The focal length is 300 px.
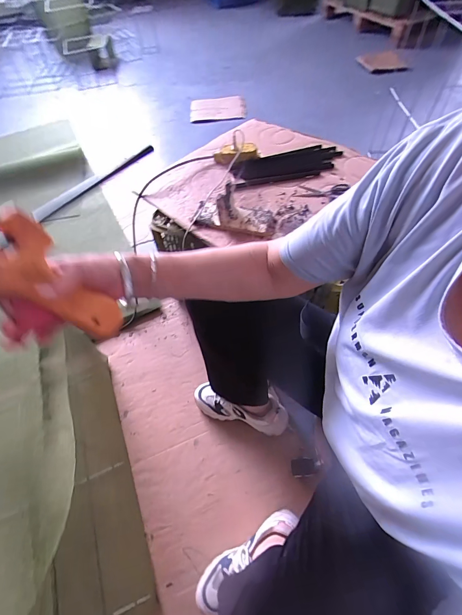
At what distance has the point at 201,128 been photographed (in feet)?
5.69

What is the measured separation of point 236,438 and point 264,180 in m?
0.72

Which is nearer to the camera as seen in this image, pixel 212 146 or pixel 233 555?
pixel 233 555

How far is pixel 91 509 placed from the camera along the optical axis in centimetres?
70.4

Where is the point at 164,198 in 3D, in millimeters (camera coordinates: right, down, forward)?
(-186, -307, 859)

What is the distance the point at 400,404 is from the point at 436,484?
0.217ft

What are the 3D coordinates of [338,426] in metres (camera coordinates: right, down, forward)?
(0.137, 0.152, 0.389)

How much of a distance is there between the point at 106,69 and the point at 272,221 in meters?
2.22

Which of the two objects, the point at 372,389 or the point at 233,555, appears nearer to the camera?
the point at 372,389

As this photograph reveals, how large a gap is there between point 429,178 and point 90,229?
3.997 feet

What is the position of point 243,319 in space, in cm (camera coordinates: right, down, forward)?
(2.8, 2.7, 67.4)

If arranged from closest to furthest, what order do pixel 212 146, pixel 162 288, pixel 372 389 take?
pixel 372 389 → pixel 162 288 → pixel 212 146

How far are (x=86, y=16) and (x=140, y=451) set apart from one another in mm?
2734

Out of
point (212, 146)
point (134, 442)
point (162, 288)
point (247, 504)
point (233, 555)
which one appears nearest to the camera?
point (162, 288)

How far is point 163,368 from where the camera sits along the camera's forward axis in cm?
94.1

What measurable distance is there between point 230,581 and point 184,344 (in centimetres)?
59.8

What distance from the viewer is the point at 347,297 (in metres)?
0.41

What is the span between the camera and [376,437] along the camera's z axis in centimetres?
30.7

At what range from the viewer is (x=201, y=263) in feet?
1.36

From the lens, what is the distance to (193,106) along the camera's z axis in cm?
180.7

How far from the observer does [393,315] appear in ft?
0.97

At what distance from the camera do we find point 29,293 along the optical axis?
0.30 meters

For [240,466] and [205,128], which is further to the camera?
[205,128]
